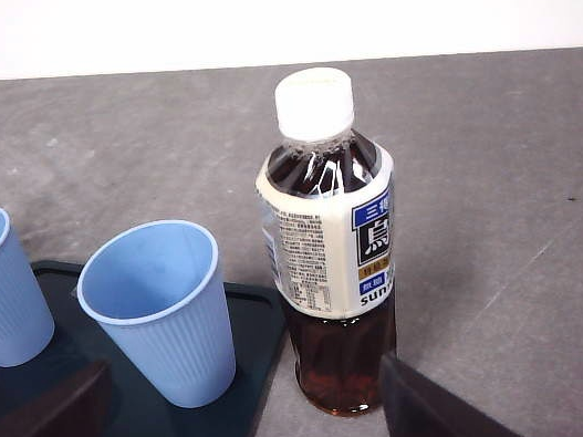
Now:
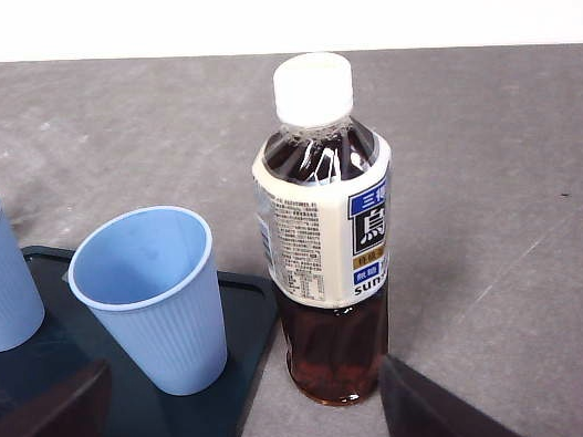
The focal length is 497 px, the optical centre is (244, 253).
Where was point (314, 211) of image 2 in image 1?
[318, 224]
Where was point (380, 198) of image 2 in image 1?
[383, 209]
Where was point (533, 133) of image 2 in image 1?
[538, 138]
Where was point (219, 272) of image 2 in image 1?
[227, 284]
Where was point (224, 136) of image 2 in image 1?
[229, 148]
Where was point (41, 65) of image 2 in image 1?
[48, 82]
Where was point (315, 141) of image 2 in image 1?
[318, 154]
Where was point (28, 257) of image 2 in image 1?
[37, 272]
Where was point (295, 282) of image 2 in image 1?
[302, 294]
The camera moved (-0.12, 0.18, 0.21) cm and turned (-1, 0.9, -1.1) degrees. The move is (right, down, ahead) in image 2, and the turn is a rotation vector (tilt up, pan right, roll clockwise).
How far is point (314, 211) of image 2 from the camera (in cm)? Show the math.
In image 1: (318, 224)
Lens distortion: small
With the camera's turn undone = (318, 224) rotated by (1, -0.9, 1.1) degrees = (311, 217)
Disparity in y = 217 - 211 = 6 px, too small to triangulate
Depth ≈ 20.4 cm
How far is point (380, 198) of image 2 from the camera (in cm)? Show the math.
In image 1: (383, 209)
Lens distortion: small
With the camera's turn undone = (383, 209) rotated by (1, -0.9, 1.1) degrees = (376, 203)
Disparity in y = 203 - 198 = 5 px, too small to triangulate
Depth ≈ 20.8 cm
